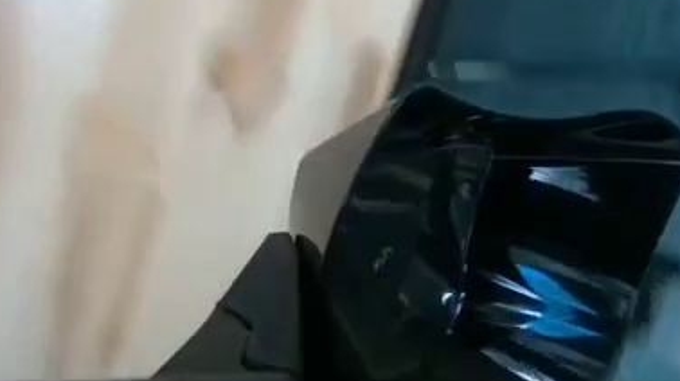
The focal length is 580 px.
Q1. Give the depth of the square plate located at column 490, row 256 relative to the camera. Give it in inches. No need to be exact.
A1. ~5 inches.

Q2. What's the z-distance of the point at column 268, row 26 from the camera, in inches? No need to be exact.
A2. ~9 inches.

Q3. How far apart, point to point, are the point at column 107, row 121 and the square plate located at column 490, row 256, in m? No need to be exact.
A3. ~0.14 meters.

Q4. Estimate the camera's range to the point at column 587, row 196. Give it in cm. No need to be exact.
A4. ~13 centimeters.

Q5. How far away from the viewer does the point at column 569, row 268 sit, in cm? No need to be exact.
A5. ~14 centimeters.

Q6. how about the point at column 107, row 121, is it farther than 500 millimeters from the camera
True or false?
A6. False.

